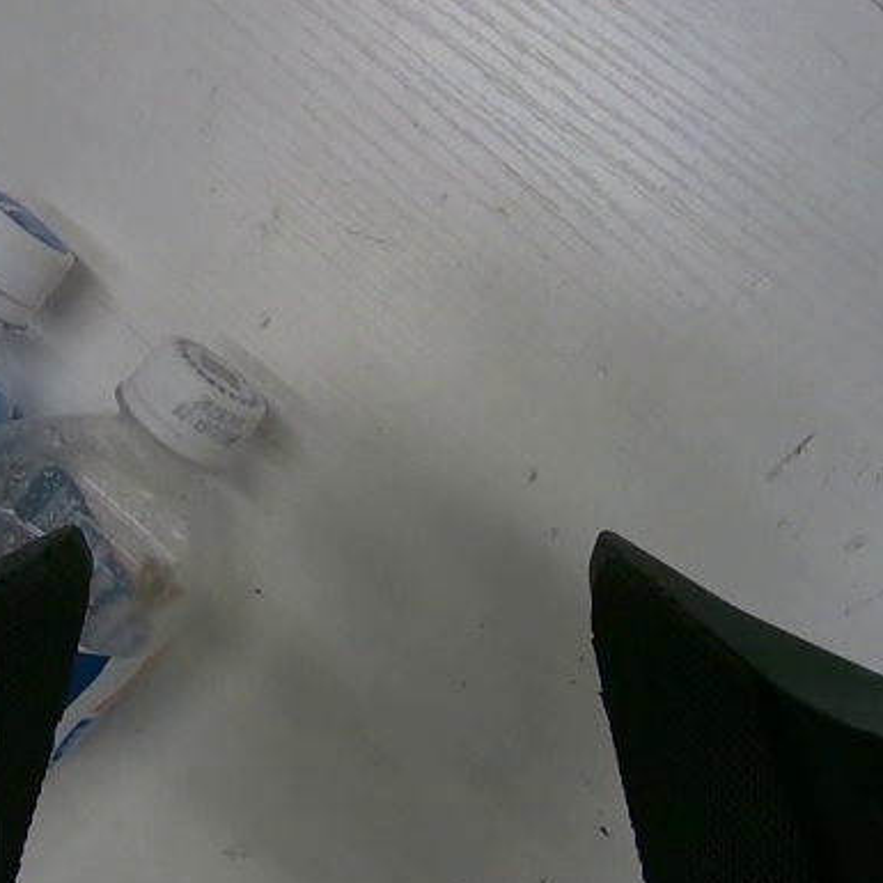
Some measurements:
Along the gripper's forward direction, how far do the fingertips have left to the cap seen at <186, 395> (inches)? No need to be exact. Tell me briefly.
The cap seen at <186, 395> is 2 inches ahead.
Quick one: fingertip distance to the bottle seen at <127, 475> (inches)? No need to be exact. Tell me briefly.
The gap is 4 inches.
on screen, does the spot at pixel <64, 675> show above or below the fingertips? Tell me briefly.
The spot at pixel <64, 675> appears below the fingertips in the 2D image.
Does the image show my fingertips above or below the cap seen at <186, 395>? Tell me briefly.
In the image, the fingertips are below the cap seen at <186, 395>.
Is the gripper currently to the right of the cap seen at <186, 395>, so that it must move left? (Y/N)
Y
